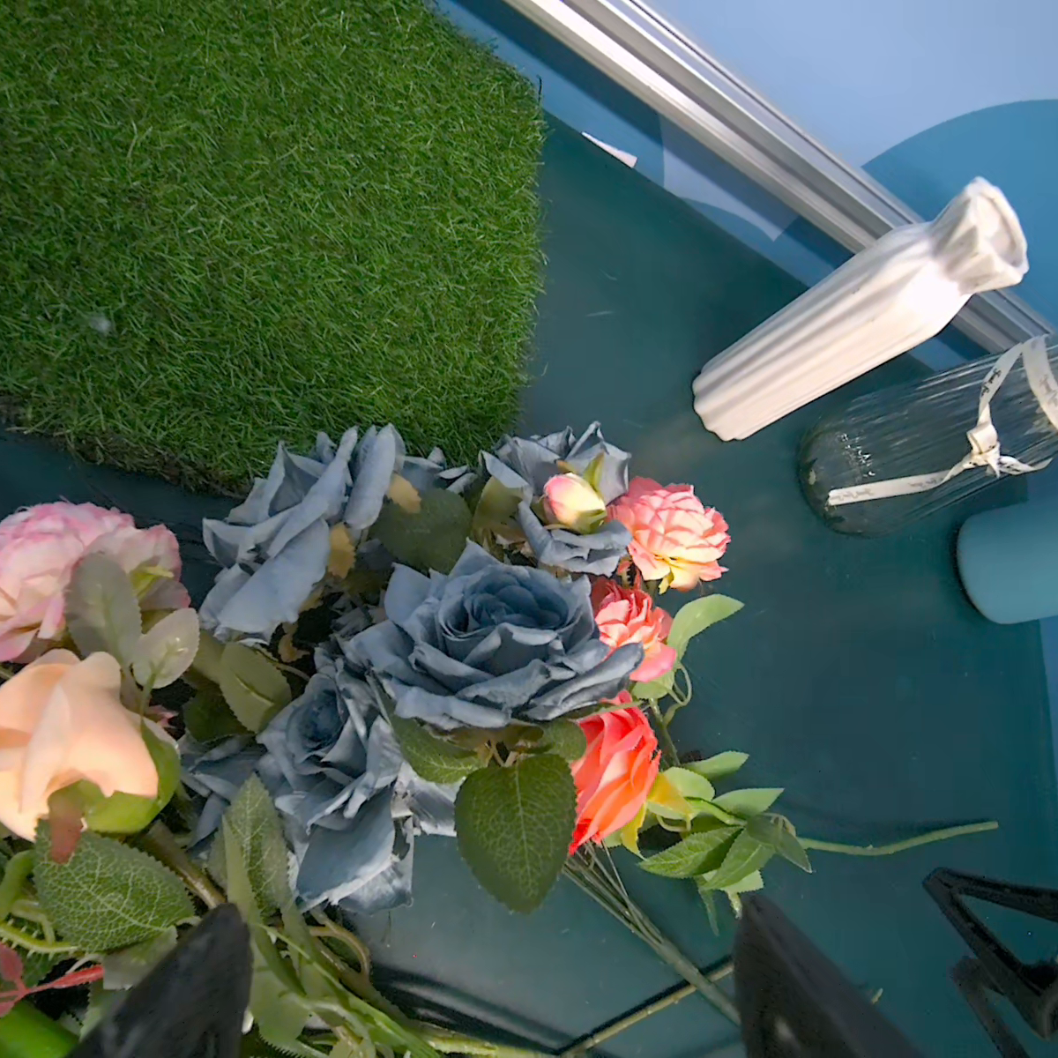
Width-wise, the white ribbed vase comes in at 0.055m.
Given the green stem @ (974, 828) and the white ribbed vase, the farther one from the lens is the green stem.
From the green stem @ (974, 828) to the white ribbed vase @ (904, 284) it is 0.417m.
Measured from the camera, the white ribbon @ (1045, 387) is 0.336m away.
